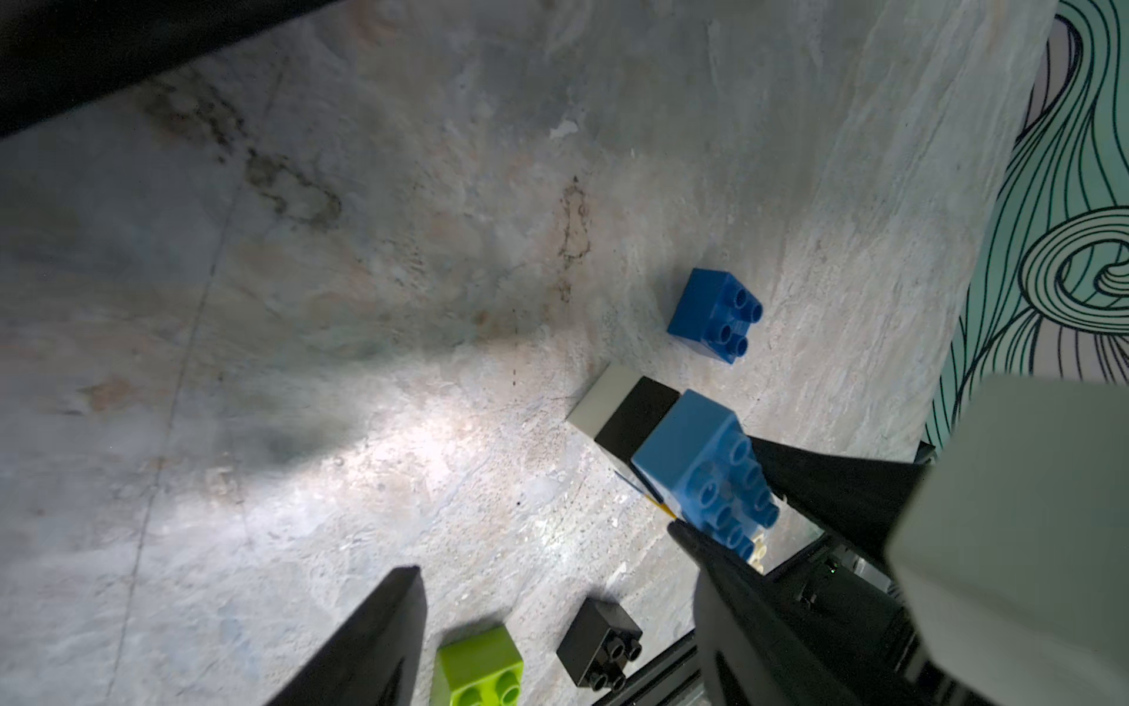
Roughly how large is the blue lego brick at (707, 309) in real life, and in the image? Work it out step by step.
Real size: about 3.5 cm
Opposite edges: (681, 298), (748, 327)
Apparent size = sqrt((748 - 681)^2 + (327 - 298)^2) = 73 px
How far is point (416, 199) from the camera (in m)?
0.116
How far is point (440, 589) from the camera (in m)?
0.155
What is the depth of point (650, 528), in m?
0.220
